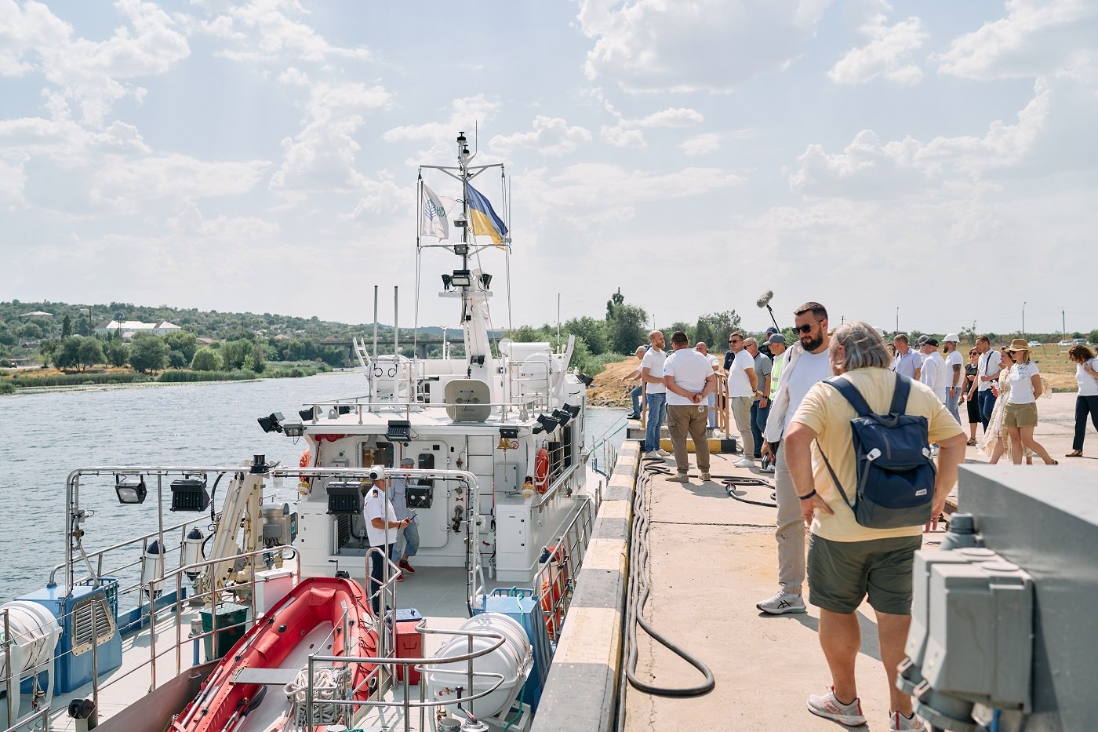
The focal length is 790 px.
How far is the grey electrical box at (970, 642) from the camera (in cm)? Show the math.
Edge pixels: (992, 556), (992, 706)
Real size ≈ 33.0 cm
Size in pixels = 706 − 556 = 150 px
Distance = focal length × real size / size in pixels = 790 × 33.0 / 150 = 173.8 cm
